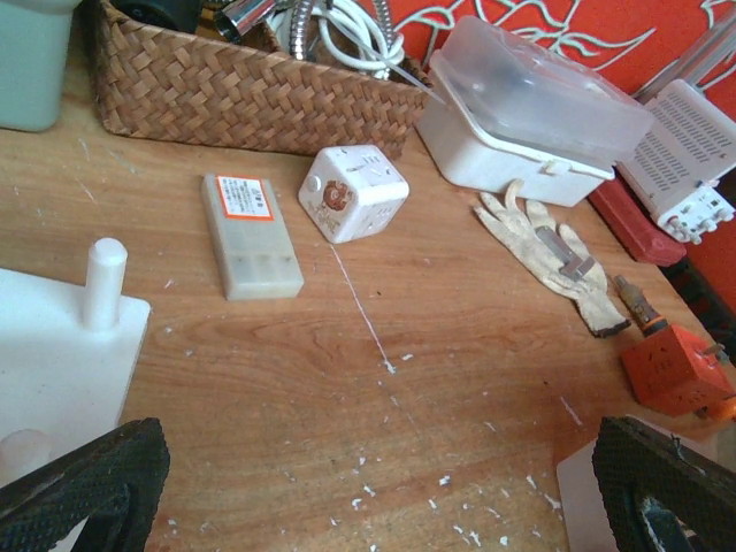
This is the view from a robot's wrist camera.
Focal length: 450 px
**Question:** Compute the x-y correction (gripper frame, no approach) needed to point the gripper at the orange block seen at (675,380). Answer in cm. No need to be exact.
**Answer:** It's 27 centimetres right and 18 centimetres down.

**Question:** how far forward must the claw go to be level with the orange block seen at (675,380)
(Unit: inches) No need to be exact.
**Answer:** The orange block seen at (675,380): 10 inches.

